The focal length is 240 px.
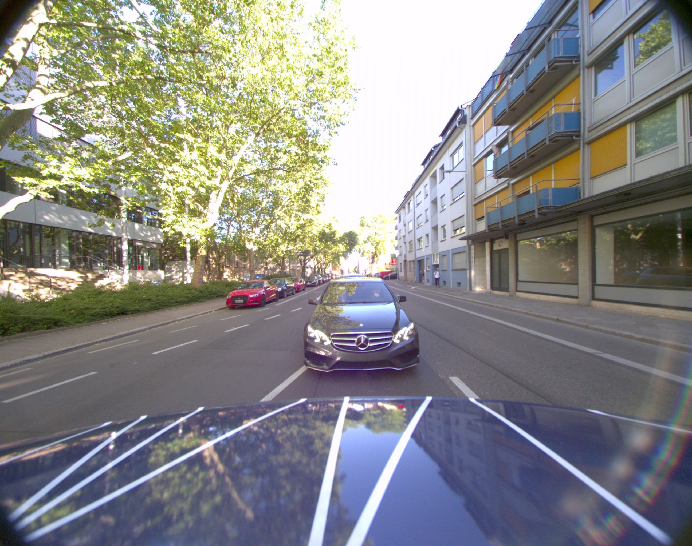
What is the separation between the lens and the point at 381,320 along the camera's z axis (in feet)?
13.3

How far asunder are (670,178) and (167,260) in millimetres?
43465

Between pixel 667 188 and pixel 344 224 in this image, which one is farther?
pixel 344 224

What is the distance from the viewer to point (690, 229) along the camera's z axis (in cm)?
1160

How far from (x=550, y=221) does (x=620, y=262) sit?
639cm

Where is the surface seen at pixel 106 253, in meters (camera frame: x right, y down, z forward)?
(-21.47, -1.94, 21.65)

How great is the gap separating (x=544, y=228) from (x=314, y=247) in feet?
114

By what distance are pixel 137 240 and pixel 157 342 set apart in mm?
24644

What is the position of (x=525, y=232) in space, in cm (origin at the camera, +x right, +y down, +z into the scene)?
(877, -214, 1196)

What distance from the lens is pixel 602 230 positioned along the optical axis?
874 centimetres

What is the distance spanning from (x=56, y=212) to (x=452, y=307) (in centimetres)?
2778

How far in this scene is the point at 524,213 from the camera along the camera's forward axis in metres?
10.1

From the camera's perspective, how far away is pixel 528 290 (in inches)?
471

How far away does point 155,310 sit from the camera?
10.8 m

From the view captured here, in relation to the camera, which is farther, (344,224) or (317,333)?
(344,224)

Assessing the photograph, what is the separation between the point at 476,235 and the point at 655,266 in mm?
8742

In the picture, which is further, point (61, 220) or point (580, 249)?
point (61, 220)

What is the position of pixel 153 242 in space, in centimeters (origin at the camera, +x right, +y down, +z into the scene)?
(-2119, -364, 2652)

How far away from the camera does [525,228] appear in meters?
11.9

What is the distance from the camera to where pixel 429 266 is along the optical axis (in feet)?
92.2

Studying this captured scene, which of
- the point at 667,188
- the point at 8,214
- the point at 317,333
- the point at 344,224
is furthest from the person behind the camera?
the point at 344,224

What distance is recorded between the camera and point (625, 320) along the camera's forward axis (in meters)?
7.28

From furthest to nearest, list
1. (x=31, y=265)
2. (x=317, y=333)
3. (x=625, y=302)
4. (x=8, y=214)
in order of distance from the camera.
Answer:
(x=31, y=265)
(x=625, y=302)
(x=8, y=214)
(x=317, y=333)
